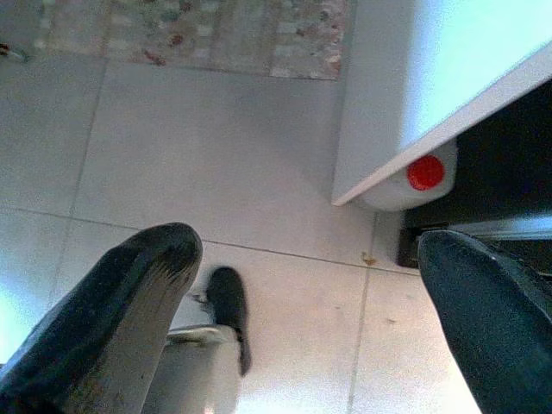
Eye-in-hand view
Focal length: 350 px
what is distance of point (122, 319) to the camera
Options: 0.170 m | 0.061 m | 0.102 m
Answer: 0.061 m
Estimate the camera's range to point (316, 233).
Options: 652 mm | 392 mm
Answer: 652 mm
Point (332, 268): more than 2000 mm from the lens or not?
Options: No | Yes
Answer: No
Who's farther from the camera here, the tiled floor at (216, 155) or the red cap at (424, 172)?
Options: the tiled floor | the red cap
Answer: the tiled floor
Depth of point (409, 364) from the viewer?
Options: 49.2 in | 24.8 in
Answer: 24.8 in
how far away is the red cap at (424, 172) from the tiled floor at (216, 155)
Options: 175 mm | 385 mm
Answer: 385 mm
